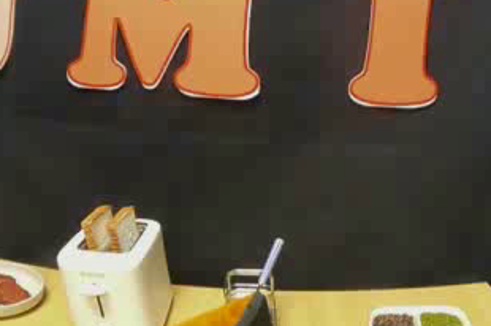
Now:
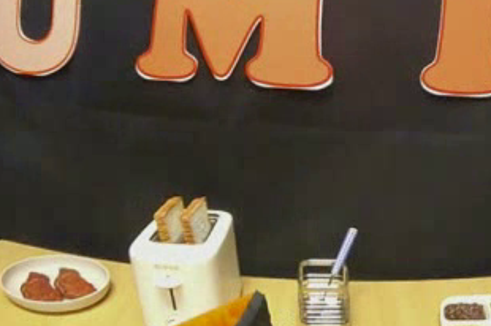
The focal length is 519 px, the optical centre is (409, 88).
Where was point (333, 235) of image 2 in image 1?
[259, 245]
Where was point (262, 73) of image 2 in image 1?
[190, 83]
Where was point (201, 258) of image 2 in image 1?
[127, 266]
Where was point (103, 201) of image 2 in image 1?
[34, 208]
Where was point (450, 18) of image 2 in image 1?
[379, 29]
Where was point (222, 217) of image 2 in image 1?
[150, 226]
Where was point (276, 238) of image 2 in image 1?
[201, 247]
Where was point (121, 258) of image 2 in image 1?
[51, 265]
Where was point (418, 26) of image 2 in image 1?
[347, 36]
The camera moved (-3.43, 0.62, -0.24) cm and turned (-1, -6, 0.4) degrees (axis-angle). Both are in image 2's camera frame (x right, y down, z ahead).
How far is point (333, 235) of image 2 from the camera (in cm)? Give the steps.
Match in image 1: (259, 245)
Lens distortion: too large to triangulate
Depth by eye ≈ 89.0 cm
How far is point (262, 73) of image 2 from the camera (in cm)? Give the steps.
Match in image 1: (190, 83)
Lens distortion: too large to triangulate
Depth by eye ≈ 86.6 cm
